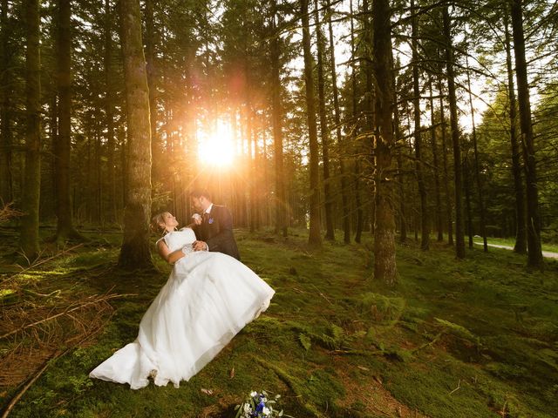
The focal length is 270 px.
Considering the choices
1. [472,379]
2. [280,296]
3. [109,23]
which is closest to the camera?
[472,379]

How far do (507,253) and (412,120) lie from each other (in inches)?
437

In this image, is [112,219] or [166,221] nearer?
[166,221]

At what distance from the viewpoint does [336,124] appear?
7359mm

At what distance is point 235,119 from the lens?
2673cm

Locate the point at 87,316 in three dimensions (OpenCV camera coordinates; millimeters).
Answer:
(-3167, 1782, 4473)

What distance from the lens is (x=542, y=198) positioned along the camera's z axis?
19.6m

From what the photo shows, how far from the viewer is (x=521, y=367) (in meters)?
4.33

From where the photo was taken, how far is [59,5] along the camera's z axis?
9.95 metres

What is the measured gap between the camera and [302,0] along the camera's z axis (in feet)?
43.8

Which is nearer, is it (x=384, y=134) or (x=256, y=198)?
(x=384, y=134)

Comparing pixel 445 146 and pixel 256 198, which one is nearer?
pixel 445 146

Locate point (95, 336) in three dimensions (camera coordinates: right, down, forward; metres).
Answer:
(-2.60, 1.81, 3.83)

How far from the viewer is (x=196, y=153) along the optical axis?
21.5m

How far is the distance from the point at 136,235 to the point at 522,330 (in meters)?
8.97

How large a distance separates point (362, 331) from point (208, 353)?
2787 mm

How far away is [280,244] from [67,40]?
12.7m

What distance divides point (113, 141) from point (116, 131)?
141cm

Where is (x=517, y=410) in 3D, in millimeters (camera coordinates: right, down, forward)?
(2897, 2452, 3283)

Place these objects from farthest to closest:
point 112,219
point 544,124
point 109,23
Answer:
point 112,219
point 544,124
point 109,23

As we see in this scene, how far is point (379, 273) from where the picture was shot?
7.45 metres

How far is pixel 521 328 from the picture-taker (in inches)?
228

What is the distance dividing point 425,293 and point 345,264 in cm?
320
